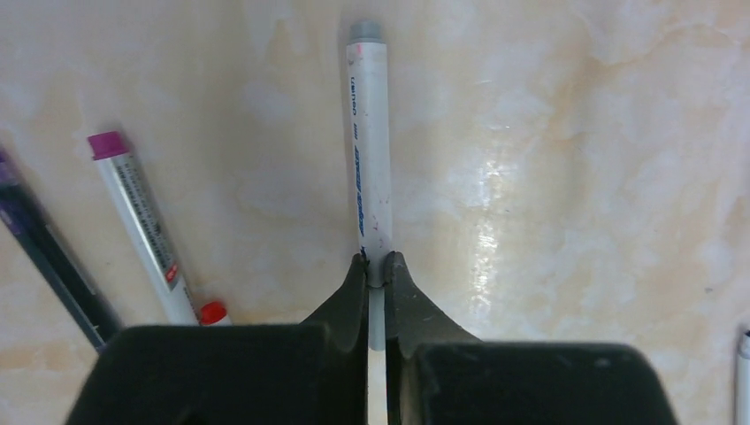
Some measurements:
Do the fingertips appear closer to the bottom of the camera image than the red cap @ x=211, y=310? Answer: no
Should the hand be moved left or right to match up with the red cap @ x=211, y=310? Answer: left
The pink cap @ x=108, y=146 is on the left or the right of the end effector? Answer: left
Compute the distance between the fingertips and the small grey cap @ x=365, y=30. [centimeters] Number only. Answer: 8.4
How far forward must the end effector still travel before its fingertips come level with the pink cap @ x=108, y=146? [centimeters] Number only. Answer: 1.4
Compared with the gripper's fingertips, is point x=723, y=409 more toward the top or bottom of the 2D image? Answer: bottom
